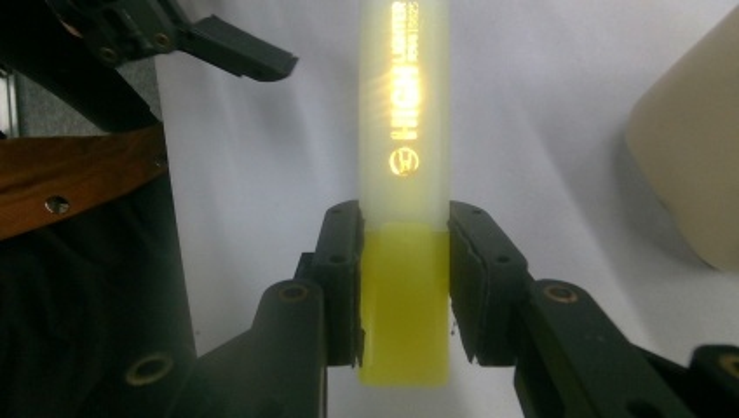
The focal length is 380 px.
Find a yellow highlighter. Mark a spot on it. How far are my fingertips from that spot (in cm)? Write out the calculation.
Where the fingertips would meet: at (398, 230), depth ≈ 11.2 cm
Yellow highlighter: at (403, 63), depth ≈ 8.4 cm
Ahead = object depth - fingertip depth = 8.4 - 11.2 = -2.8 cm
Right of the fingertips ≈ -0.1 cm
Down from the fingertips ≈ -3.9 cm
Total distance = √(ahead² + right² + down²) = √((-2.8)² + (-0.1)² + (-3.9)²) = 4.8 cm
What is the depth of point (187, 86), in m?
0.211
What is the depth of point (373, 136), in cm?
8.4
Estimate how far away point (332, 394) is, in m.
0.162
